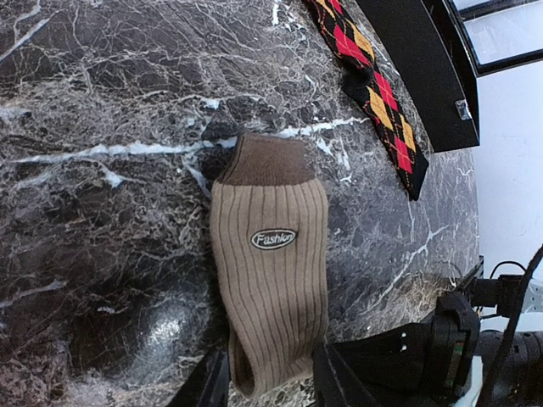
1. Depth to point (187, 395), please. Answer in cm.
6.1 cm
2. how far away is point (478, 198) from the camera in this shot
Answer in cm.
67.4 cm
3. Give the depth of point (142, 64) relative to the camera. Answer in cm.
13.3 cm
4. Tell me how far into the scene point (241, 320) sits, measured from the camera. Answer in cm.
14.5 cm
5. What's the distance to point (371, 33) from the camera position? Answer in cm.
30.2 cm
